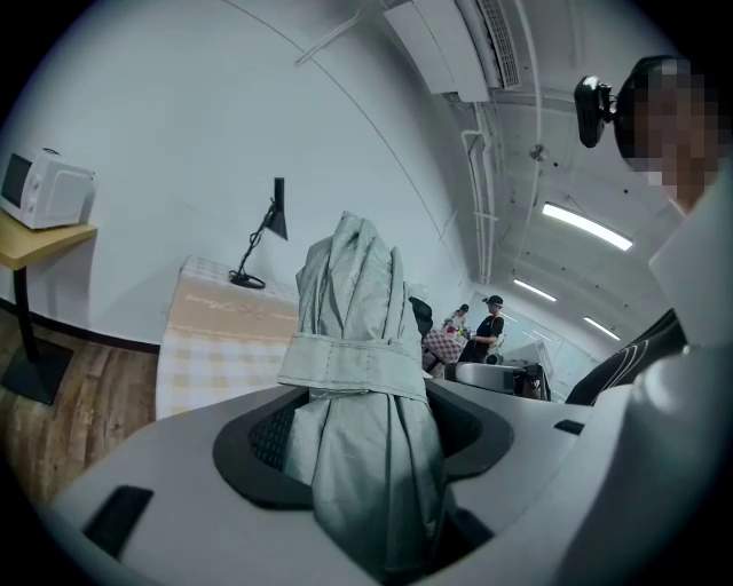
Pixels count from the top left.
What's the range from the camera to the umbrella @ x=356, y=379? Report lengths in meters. Approximately 0.083 m.
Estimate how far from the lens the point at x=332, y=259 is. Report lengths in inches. 4.4 in, roughly.
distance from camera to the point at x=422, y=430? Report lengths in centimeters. Approximately 7.1 cm.
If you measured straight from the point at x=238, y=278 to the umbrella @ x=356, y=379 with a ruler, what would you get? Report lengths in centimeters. The distance is about 85.3 cm.
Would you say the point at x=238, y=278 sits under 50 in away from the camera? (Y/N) Y.
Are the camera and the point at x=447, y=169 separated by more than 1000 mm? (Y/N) Y.
